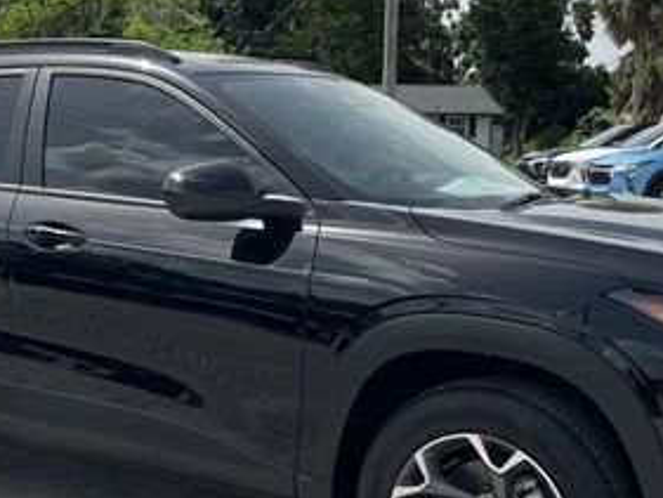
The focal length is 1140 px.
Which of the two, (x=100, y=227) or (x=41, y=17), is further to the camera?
(x=41, y=17)

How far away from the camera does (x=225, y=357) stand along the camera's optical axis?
11.4ft

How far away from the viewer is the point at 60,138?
400 centimetres

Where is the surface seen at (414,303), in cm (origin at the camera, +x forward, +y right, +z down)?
(320, 23, 15)

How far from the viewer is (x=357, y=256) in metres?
3.31

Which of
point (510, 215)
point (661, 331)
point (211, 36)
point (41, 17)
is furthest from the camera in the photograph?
point (211, 36)

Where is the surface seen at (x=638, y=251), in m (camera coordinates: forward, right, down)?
(3.07, 0.82, 0.01)

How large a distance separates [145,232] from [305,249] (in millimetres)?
591

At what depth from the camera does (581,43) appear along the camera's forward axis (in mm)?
64426

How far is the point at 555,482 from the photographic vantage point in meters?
2.99

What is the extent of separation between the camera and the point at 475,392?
3123 mm

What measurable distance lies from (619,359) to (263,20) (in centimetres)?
5908

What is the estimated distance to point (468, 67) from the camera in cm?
7199

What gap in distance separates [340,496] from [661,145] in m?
15.1

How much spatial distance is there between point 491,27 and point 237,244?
58554 mm

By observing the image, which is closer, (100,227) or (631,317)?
(631,317)

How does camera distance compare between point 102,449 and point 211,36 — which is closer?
point 102,449

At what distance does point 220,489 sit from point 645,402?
1.43 m

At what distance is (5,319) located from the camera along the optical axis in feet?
12.9

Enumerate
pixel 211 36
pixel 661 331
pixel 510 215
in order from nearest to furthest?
1. pixel 661 331
2. pixel 510 215
3. pixel 211 36

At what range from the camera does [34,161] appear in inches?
158

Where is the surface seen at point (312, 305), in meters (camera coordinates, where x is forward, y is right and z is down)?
(3.34, -0.06, 0.17)

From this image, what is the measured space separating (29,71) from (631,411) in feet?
8.15
